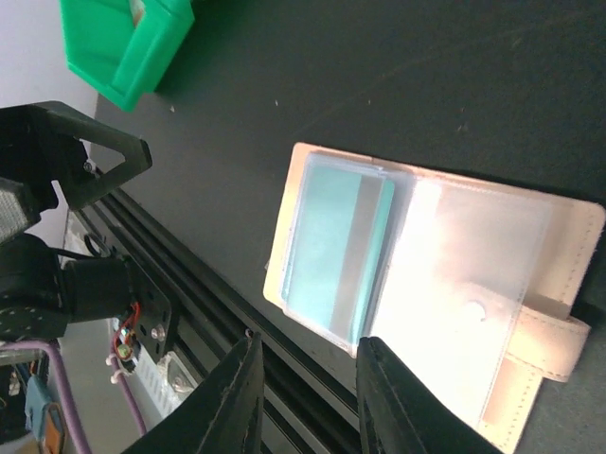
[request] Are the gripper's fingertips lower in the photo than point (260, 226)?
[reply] Yes.
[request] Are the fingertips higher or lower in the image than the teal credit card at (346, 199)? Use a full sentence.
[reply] In the image, the fingertips appear lower than the teal credit card at (346, 199).
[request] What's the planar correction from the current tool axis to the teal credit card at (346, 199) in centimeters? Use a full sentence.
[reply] Along its own axes, the gripper should go toward the teal credit card by 2.0cm right and 0.0cm up.
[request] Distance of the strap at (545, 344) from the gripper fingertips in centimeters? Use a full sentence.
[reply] The gap between the jaw tips and the strap at (545, 344) is about 9.4cm.
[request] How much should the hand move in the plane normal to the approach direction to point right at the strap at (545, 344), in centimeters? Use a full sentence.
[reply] To line the gripper up with the strap at (545, 344) in its own frame, it should move 8.5cm right and 2.4cm down.
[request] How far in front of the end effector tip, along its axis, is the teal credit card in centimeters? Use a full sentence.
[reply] The teal credit card lies ahead of the gripper tips, along the gripper axis, by 11.1cm.
